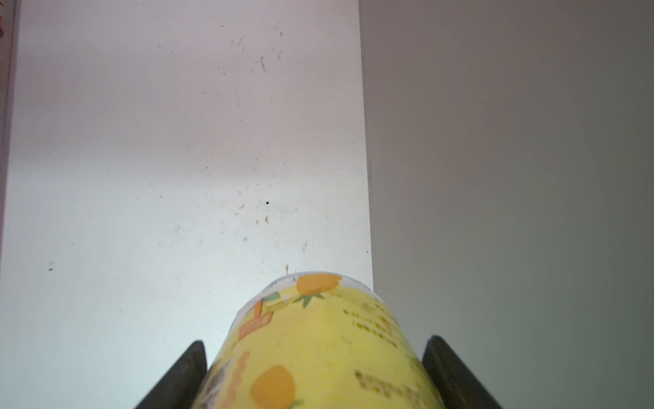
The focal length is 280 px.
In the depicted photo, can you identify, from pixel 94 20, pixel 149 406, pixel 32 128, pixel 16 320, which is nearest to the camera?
pixel 149 406

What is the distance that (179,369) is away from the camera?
0.078 metres

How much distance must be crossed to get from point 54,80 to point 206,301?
324 millimetres

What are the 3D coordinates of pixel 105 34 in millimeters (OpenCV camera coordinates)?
(-293, -210, 341)

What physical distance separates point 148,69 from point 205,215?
0.198 meters

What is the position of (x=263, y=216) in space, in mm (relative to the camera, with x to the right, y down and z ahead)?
(-83, 14, 347)

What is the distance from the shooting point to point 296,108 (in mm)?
373

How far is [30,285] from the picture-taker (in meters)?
0.293

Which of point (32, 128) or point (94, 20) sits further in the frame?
point (94, 20)

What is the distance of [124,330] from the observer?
0.998 ft

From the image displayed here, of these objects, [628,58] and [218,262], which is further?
[218,262]

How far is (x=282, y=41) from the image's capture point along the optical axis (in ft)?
1.253

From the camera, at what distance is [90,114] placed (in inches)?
12.83

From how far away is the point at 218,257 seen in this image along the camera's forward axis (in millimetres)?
332

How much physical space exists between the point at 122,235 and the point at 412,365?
0.364 meters

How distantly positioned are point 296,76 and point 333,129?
87 mm

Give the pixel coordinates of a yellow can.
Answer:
[317,369]

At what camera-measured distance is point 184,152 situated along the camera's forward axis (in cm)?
34.0
